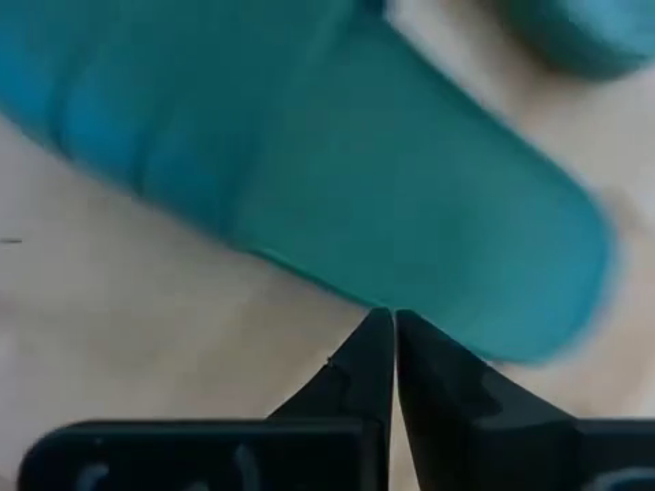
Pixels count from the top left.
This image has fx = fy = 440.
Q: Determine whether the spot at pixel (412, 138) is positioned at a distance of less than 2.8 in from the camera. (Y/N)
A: N.
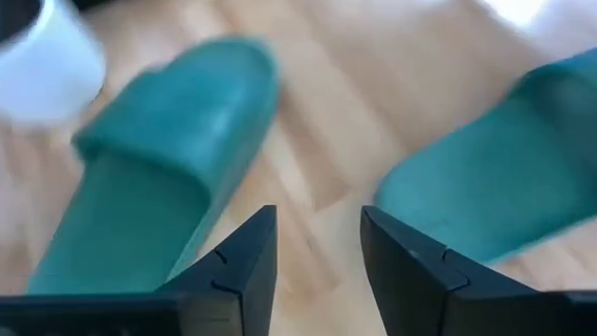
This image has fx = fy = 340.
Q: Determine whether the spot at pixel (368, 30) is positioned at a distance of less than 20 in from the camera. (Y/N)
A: Y.
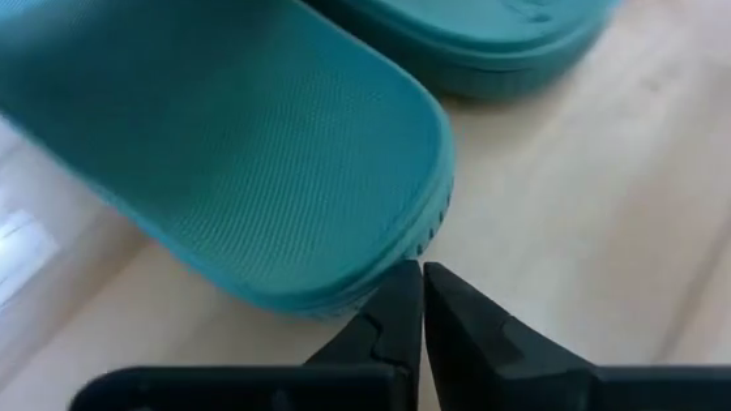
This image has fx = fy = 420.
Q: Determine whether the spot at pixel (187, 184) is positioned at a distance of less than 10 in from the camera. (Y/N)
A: Y.
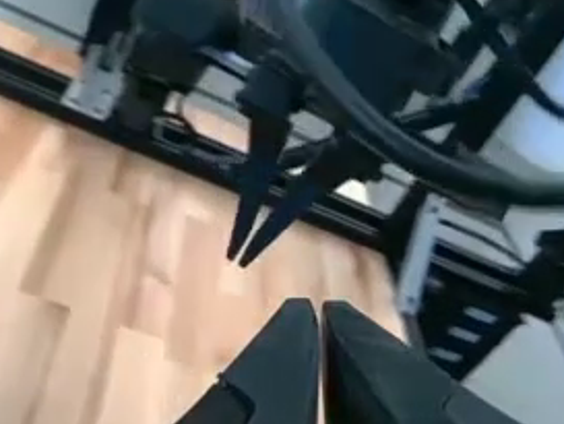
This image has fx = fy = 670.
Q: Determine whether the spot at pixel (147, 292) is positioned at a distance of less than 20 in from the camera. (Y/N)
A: N.
